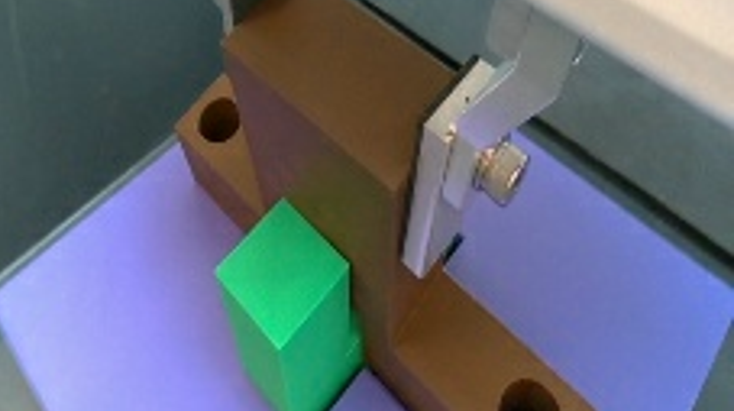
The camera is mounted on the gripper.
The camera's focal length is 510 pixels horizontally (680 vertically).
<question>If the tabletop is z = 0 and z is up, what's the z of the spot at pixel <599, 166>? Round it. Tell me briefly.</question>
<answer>Its height is 0 centimetres.</answer>
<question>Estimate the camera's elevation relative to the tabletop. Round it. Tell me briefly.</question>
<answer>It's 23 centimetres up.</answer>
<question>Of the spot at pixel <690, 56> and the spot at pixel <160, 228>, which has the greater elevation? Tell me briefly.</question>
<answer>The spot at pixel <690, 56> is higher.</answer>
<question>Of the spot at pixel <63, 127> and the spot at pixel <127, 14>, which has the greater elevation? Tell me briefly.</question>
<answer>It's the spot at pixel <127, 14>.</answer>
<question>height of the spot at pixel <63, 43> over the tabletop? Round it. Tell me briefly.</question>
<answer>It's 6 centimetres up.</answer>
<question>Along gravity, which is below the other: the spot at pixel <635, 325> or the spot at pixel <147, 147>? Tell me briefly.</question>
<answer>It's the spot at pixel <147, 147>.</answer>
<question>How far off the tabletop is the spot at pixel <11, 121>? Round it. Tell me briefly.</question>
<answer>It's 5 centimetres up.</answer>
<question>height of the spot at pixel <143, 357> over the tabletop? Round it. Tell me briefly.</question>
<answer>Its height is 5 centimetres.</answer>
